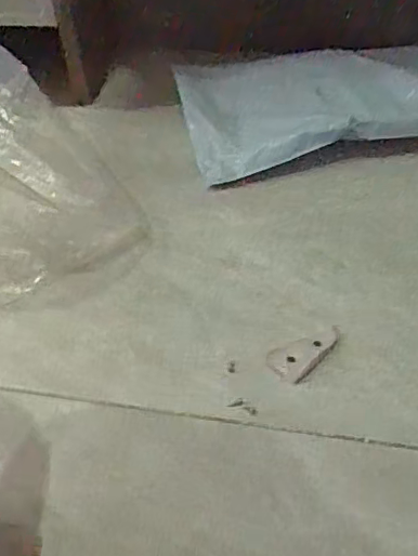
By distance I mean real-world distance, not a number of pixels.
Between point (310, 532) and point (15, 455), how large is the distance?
20.2 centimetres

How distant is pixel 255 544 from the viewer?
0.40 m

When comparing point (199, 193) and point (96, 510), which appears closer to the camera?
point (96, 510)

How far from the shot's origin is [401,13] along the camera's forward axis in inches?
30.82

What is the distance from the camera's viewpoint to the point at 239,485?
42.4 centimetres

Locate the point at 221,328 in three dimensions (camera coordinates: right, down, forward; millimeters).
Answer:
(9, 39, 503)

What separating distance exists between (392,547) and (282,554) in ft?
0.21

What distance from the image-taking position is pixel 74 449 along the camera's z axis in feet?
1.46

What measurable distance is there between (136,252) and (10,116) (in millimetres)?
166

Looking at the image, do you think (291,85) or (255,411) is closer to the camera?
(255,411)

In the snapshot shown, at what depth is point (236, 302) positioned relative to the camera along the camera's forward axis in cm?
52.0

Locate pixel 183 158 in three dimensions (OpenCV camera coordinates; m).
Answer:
(-0.026, -0.122, 0.656)

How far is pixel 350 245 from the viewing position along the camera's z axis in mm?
565

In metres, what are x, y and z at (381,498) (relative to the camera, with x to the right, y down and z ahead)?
(0.108, 0.139, 0.415)

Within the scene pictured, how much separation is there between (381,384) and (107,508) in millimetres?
208

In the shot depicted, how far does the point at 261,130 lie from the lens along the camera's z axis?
644 mm

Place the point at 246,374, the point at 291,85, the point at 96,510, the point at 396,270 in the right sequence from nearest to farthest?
1. the point at 96,510
2. the point at 246,374
3. the point at 396,270
4. the point at 291,85

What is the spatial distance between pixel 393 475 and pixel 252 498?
0.09 metres

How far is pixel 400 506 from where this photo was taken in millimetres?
409

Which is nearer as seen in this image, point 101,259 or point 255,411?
point 255,411

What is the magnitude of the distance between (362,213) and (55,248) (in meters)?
0.28

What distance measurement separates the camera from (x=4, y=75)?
0.61 metres

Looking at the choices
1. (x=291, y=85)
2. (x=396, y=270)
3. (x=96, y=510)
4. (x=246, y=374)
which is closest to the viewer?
(x=96, y=510)
